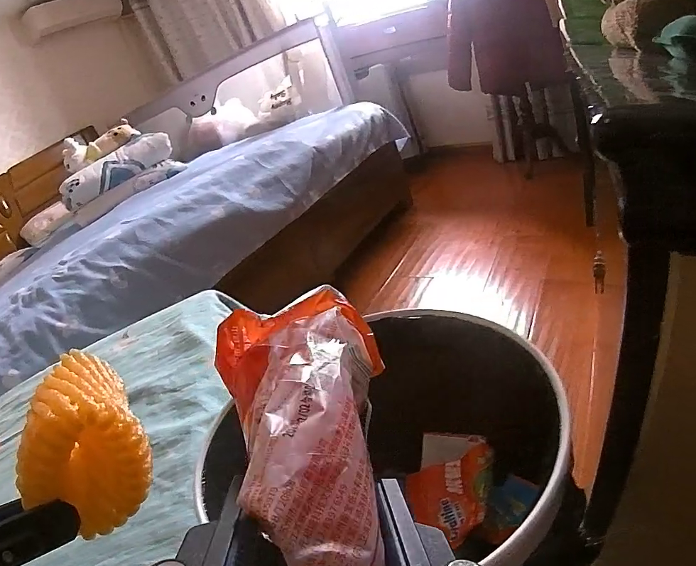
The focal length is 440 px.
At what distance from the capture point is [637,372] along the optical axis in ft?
0.638

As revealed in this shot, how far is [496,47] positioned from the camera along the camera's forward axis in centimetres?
169.2

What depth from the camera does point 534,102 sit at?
2.010m

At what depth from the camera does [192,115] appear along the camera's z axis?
7.539 feet

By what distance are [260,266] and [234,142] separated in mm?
1414

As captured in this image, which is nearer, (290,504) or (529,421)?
(290,504)

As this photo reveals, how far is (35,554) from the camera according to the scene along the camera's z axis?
0.354ft

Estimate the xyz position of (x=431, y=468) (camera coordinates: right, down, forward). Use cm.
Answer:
(4.9, 10.4, 23.1)

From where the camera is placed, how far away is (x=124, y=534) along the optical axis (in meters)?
0.220

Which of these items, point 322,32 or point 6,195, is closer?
point 322,32

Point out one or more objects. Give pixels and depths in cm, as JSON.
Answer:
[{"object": "crumpled wrapper", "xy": [307, 451], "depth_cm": 9.4}, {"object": "bin", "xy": [550, 386], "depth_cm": 19.9}]

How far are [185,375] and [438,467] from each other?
0.785ft

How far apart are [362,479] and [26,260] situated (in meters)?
2.425

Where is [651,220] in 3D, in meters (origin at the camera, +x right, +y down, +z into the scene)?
(0.114, -0.030, 0.136)

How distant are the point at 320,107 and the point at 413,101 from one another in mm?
815

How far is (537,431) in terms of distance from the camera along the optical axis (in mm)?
213

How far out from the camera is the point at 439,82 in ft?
7.806

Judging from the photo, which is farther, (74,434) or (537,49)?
(537,49)
